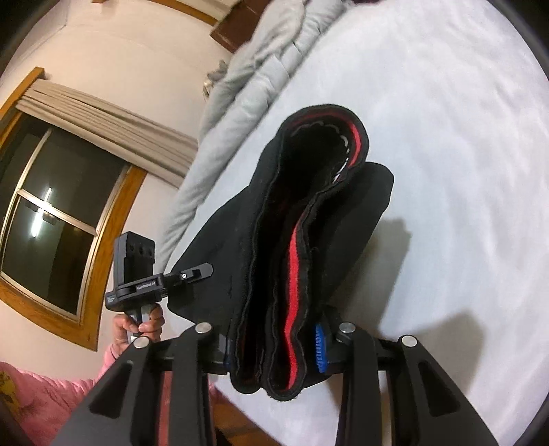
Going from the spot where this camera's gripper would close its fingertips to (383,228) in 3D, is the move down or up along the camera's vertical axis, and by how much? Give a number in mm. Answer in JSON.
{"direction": "up", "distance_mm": 40}

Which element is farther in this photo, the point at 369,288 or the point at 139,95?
the point at 139,95

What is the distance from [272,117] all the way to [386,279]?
2.121 feet

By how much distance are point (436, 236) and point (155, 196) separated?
1486mm

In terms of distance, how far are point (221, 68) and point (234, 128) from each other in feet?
4.163

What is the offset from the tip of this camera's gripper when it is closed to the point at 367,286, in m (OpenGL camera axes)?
(0.099, -0.021, -0.072)

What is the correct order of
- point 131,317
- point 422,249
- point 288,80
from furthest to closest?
point 288,80
point 131,317
point 422,249

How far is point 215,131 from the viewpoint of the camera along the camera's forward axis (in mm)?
813

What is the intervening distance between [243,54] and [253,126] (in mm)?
585

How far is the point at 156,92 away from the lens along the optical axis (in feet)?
3.990

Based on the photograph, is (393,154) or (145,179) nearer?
(393,154)

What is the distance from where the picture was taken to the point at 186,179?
0.779m

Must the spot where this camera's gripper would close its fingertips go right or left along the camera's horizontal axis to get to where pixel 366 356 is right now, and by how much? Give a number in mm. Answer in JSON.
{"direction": "right", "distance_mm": 32}

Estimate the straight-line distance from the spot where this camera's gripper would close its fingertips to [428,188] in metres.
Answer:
0.195

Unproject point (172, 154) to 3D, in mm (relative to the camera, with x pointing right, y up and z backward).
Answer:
(-673, 522, -1236)

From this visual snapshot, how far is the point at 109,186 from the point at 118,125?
427 millimetres

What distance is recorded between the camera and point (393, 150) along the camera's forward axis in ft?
0.768

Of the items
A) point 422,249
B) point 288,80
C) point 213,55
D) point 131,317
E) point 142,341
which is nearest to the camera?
point 142,341

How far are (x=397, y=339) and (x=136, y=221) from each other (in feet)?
4.834

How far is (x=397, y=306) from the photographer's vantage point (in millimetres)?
165

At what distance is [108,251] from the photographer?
1058 mm

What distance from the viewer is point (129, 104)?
1.085 meters

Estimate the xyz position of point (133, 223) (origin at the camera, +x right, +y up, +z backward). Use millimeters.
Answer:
(-923, 52, -1185)

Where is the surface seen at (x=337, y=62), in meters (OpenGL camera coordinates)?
(0.199, 0.517, -0.463)

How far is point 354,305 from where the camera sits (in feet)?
0.663

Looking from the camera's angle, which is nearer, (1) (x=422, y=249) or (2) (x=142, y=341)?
(2) (x=142, y=341)

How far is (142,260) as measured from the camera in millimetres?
262
